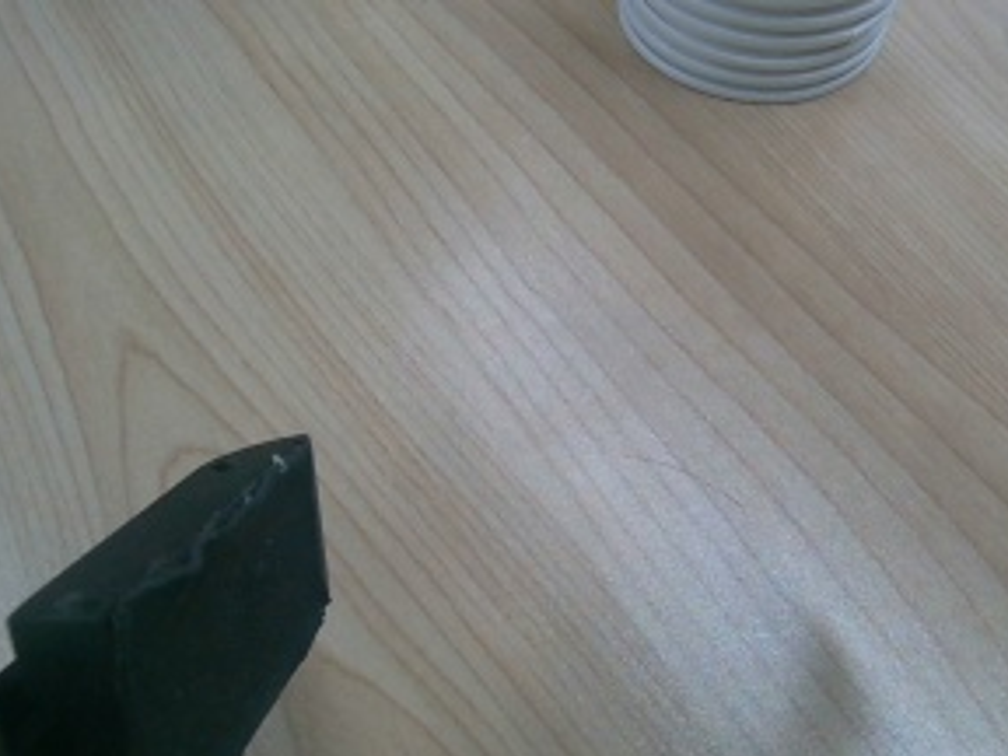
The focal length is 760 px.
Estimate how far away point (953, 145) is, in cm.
18.9
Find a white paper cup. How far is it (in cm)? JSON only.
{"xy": [750, 50], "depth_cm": 18.0}
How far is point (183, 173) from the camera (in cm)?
17.6
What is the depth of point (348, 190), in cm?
17.5
